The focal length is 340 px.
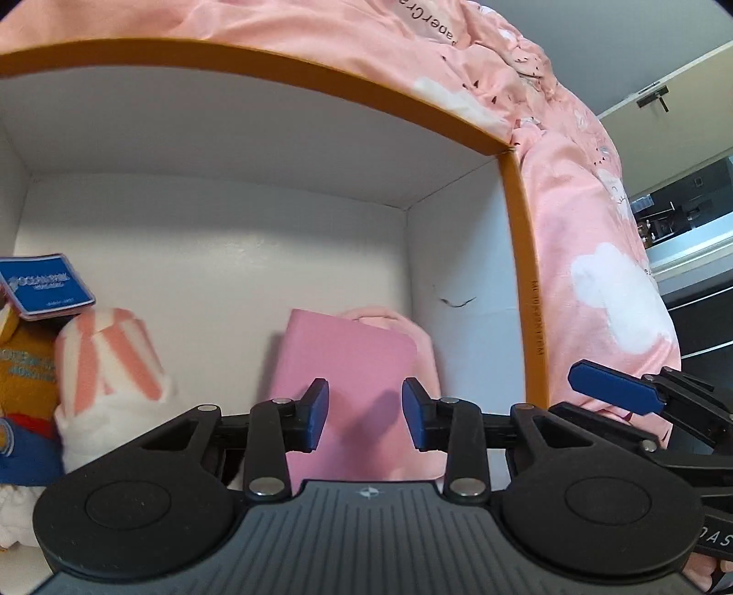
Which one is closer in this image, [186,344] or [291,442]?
[291,442]

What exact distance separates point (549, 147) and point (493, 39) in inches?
14.32

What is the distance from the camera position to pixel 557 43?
1265 mm

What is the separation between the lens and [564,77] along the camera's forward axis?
1.431 metres

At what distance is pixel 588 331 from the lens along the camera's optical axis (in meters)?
0.255

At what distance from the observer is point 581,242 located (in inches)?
11.25

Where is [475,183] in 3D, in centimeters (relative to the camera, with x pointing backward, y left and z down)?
(-20.6, -7.1, -8.0)

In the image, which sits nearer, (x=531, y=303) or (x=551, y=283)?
(x=531, y=303)

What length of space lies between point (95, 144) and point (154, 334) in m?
0.115

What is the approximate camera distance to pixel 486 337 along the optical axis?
201mm

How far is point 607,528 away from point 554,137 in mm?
511

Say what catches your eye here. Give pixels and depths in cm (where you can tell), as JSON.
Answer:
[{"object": "yellow plush toy", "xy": [23, 366]}, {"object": "blue tag", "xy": [46, 286]}, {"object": "pink notebook", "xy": [344, 362], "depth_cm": 16.2}, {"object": "pink cloth", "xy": [412, 330]}, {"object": "orange box", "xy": [518, 238], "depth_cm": 18.1}, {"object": "pink-and-white striped plush", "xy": [115, 362], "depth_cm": 10.8}]

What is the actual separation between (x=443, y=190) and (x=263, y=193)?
127 millimetres

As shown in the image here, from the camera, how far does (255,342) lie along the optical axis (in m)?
0.195

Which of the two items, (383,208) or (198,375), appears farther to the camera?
(383,208)

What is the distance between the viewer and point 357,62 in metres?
0.239

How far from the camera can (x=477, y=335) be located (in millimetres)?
208

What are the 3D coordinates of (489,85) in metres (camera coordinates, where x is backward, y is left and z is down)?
(-0.449, -0.202, -0.360)
